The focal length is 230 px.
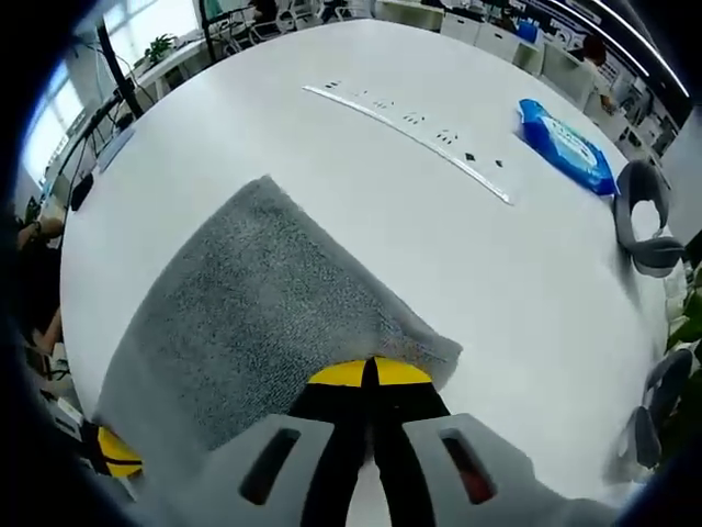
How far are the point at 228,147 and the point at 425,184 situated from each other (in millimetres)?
203

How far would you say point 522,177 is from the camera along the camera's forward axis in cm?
18.7

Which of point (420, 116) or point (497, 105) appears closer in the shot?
point (420, 116)

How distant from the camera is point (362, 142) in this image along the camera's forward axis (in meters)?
0.195

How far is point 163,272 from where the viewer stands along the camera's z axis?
127mm

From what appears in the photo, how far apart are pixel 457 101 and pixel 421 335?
0.960 feet

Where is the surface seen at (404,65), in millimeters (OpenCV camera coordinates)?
(69, -322, 288)

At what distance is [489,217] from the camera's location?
0.165 metres

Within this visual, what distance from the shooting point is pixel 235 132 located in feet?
0.684

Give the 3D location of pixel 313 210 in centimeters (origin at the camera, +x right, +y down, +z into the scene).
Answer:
(-3.6, -3.4, 16.4)

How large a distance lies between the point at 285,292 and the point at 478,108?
317 mm

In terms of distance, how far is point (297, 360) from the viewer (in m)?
0.111

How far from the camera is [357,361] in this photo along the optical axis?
10.1 centimetres

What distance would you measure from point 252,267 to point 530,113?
1.194 feet

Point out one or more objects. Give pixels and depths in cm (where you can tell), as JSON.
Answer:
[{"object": "blue packet", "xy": [565, 143]}, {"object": "desk", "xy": [329, 143], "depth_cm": 19.4}, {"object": "grey shoe", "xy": [647, 220]}]

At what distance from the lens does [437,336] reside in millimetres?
124

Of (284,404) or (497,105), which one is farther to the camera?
(497,105)

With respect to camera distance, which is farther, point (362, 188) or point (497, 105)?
point (497, 105)
